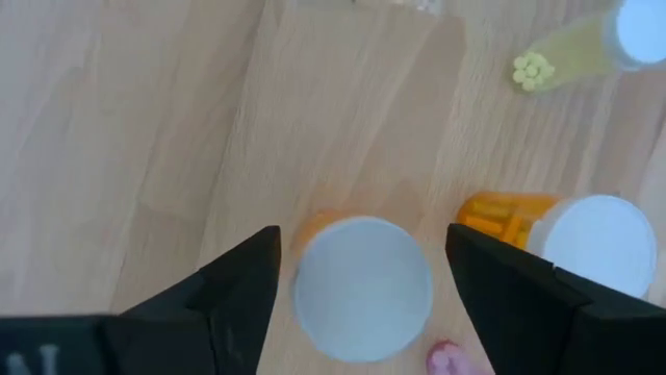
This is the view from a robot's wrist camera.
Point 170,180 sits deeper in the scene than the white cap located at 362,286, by 9.9 cm.
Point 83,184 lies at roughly 19.3 cm from the camera.
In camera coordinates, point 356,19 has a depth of 16.7 cm.
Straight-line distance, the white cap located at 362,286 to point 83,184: 18.1 cm.
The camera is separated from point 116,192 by 19.6 cm.
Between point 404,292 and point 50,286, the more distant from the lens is point 50,286.
